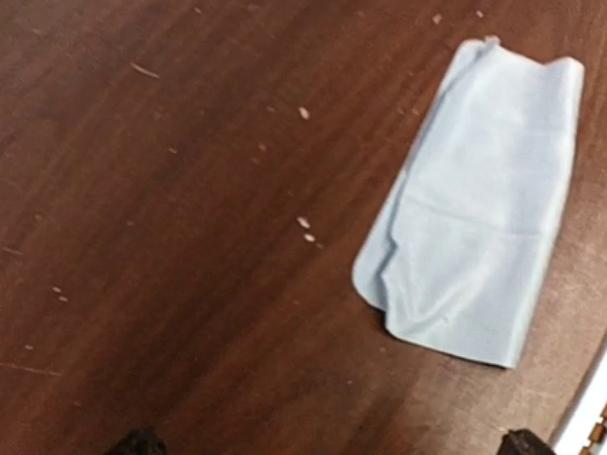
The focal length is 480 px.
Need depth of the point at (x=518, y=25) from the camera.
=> About 21.2 centimetres
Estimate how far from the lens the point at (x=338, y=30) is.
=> About 22.0 centimetres
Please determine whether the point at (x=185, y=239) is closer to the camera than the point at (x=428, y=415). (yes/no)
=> No
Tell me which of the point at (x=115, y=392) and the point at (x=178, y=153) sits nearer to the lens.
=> The point at (x=115, y=392)
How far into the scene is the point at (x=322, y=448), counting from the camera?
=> About 15.7 centimetres
